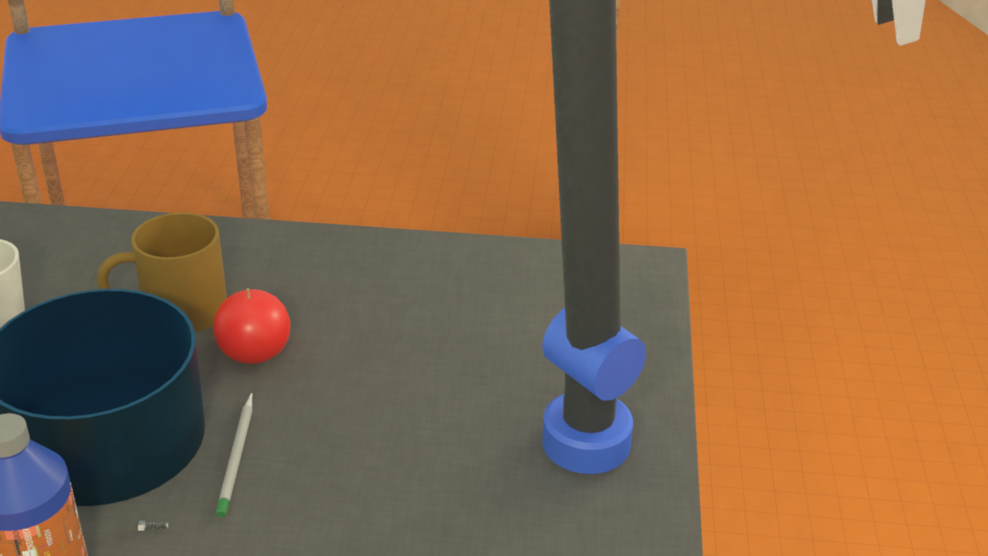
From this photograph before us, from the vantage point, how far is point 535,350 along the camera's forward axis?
1198 mm

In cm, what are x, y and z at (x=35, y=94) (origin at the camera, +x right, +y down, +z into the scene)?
(-78.3, -31.3, 217.0)

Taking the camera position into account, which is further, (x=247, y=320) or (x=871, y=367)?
(x=871, y=367)

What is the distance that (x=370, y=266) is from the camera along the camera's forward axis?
4.281 feet

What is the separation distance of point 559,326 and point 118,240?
55.1 cm

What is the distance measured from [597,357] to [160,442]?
35.6 cm

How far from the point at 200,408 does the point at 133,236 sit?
207 millimetres

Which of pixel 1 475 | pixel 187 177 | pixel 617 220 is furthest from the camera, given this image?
pixel 187 177

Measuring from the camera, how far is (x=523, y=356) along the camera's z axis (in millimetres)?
1190

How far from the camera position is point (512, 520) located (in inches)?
40.04

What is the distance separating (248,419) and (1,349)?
0.21 meters

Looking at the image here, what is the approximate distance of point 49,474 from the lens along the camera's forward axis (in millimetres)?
879

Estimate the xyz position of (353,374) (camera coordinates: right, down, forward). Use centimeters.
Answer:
(-12.8, 8.9, 116.2)

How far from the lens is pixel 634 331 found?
48.20 inches

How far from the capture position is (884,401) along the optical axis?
2264 millimetres

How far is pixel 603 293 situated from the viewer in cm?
96.4
